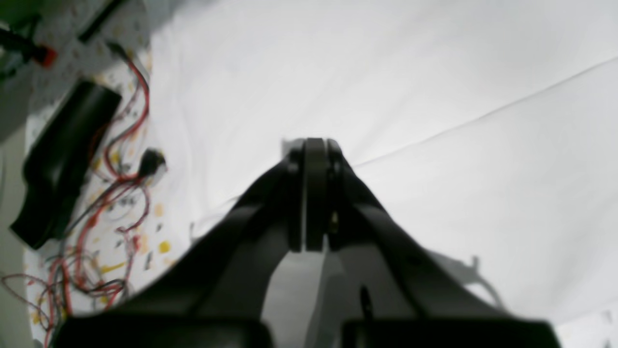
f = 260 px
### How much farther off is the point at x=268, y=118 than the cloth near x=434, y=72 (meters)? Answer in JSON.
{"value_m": 0.040}

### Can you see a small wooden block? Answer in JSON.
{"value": false}

